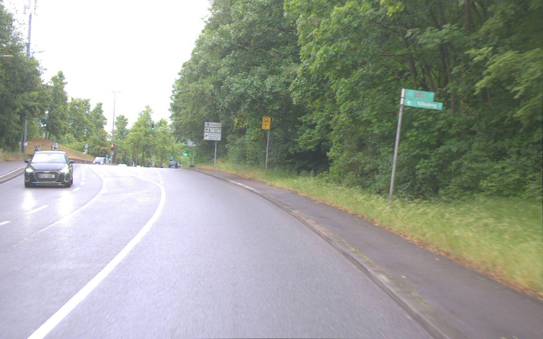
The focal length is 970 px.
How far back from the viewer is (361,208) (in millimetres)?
22754

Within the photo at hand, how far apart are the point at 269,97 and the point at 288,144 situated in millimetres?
4313

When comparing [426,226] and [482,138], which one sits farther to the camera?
[482,138]

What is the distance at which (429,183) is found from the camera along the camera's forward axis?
26733mm

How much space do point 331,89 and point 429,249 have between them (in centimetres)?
1787

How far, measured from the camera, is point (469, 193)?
24.1 metres

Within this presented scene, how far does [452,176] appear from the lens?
24845 mm

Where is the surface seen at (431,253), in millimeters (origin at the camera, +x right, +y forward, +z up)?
(2372, 14196, -1273)

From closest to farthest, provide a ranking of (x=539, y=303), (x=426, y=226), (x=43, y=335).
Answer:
1. (x=43, y=335)
2. (x=539, y=303)
3. (x=426, y=226)

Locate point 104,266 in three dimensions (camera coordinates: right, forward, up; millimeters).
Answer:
(-2205, 12953, -1337)

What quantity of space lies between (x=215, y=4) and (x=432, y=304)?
54964 mm

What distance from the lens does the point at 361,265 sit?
13.0 m

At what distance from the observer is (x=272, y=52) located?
59465 millimetres

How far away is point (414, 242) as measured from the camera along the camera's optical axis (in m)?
15.8

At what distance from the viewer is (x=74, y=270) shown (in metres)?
12.3

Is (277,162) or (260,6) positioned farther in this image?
(277,162)

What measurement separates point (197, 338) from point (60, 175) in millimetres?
31363

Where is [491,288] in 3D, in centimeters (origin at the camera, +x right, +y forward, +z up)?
(241, 1056, -133)

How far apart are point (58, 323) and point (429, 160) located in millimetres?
17692

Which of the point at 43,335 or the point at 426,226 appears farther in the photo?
the point at 426,226

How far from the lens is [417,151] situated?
25.4 metres

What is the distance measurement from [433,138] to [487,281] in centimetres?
1415

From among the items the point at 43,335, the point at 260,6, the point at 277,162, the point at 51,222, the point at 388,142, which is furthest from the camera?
the point at 277,162
